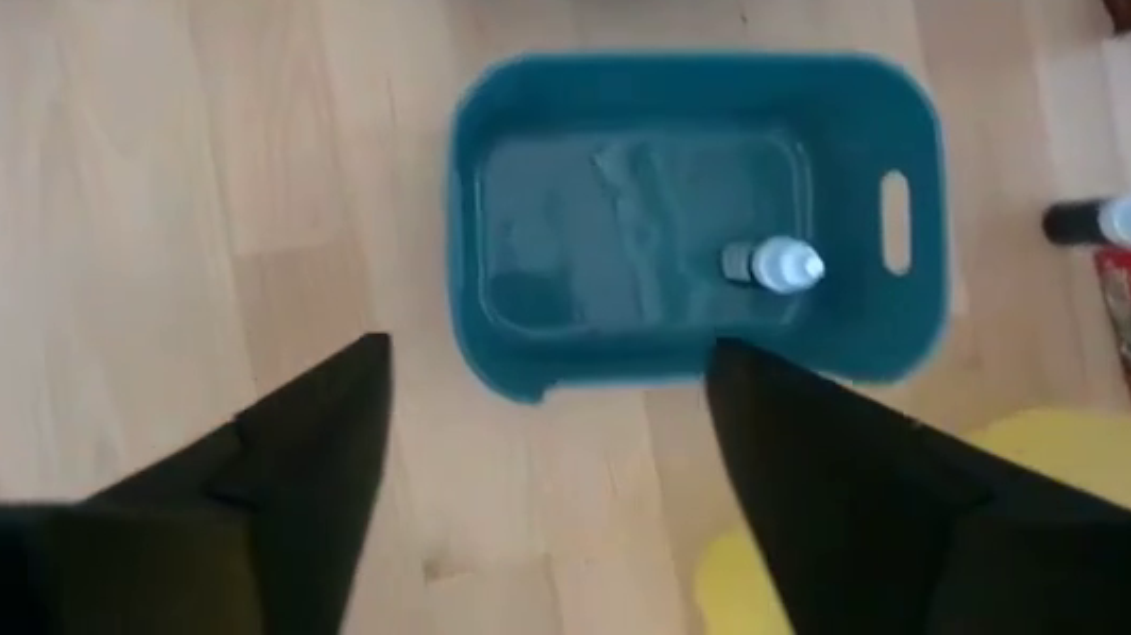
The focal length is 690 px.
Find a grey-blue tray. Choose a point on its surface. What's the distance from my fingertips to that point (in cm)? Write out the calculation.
Where the fingertips would meet: pixel (559, 366), depth ≈ 10.9 cm
Grey-blue tray: pixel (698, 221), depth ≈ 26.6 cm
Forward = object depth - fingertip depth = 26.6 - 10.9 = 15.7 cm
Right of the fingertips ≈ 6.9 cm
Down from the fingertips ≈ -2.9 cm
Distance = sqrt(forward^2 + right^2 + down^2) = sqrt(15.7^2 + 6.9^2 + (-2.9)^2) = 17.4 cm
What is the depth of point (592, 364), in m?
0.242
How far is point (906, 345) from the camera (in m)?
0.218
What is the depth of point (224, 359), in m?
0.250
